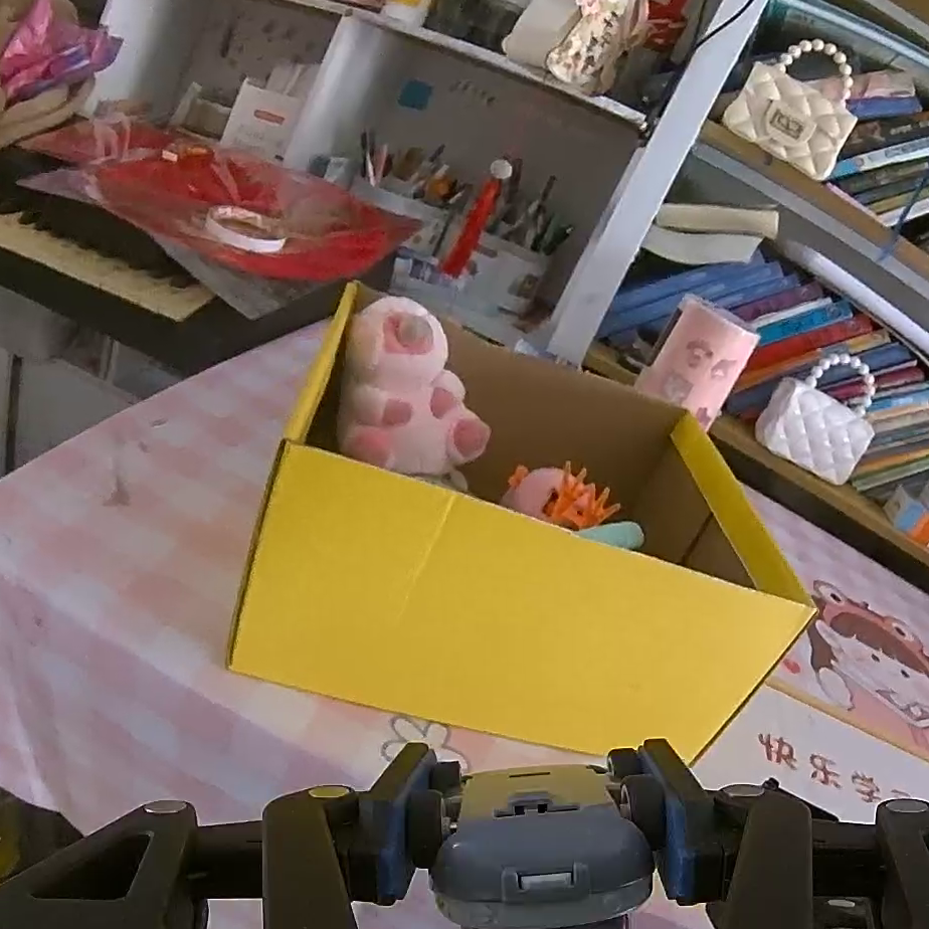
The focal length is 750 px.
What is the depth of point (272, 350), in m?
0.57
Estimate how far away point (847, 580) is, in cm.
74.0
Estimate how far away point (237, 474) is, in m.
0.43
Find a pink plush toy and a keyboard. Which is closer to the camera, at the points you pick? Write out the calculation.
Pink plush toy: at (402, 416), depth ≈ 40.0 cm
Keyboard: at (62, 252), depth ≈ 54.3 cm
Compare the depths: 40.0 < 54.3
Closer: pink plush toy
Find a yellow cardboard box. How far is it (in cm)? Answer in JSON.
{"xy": [397, 593], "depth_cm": 29.6}
